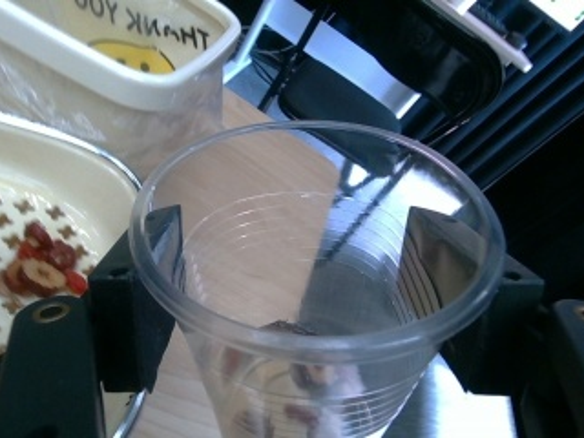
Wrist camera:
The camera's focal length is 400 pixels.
Question: depth check: the spot at pixel (216, 28) vs the spot at pixel (93, 300), which is farther
Answer: the spot at pixel (216, 28)

Question: What is the distance between the camera and the spot at pixel (365, 117)? Use meters.
Answer: 1.170 m

Question: Quick one: depth of the spot at pixel (491, 99)? Use meters.
Answer: 0.863 m

Question: At what distance from the camera does the spot at pixel (4, 64) appear? Use meters.
Answer: 0.182 m

Question: The spot at pixel (19, 292) — depth? Use meters.
Answer: 0.136 m

Question: How much distance separates the camera from the spot at pixel (70, 241)? Use meters.
Answer: 0.162 m

Question: Distance of the spot at pixel (491, 99) relative to the spot at pixel (365, 117)? Use meters.
Answer: 0.369 m

